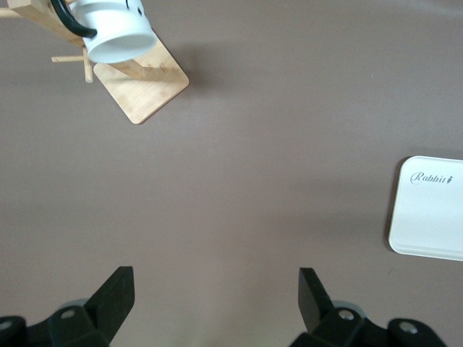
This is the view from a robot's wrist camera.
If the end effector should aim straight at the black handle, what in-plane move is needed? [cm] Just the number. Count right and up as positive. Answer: (-17.2, 22.2)
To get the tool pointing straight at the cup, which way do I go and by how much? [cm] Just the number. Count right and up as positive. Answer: (-13.0, 22.0)
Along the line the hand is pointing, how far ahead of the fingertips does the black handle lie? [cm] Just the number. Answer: 15.8
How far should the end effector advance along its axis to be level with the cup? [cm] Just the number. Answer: 18.2
